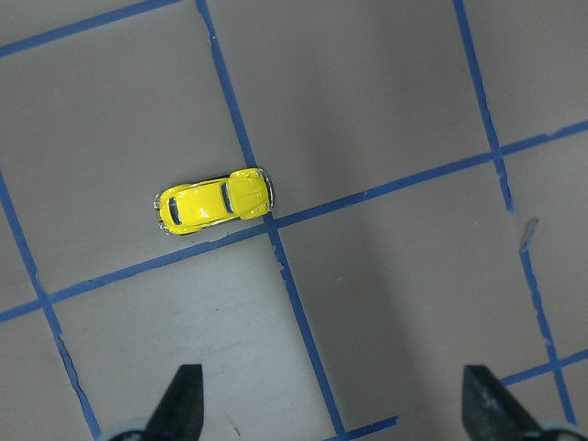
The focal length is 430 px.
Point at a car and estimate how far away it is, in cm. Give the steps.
Position in the image: (188, 207)
Endpoints: (157, 215), (272, 187)
Size in pixels = sqrt((272 - 157)**2 + (215 - 187)**2) = 118 px
Actual size ~ 11.3 cm
Distance from the camera = focal length * actual size / size in pixels = 430 * 11.3 / 118 = 41.2 cm
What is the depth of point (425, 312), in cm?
45.2
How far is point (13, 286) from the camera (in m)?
0.427
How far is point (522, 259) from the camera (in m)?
0.450
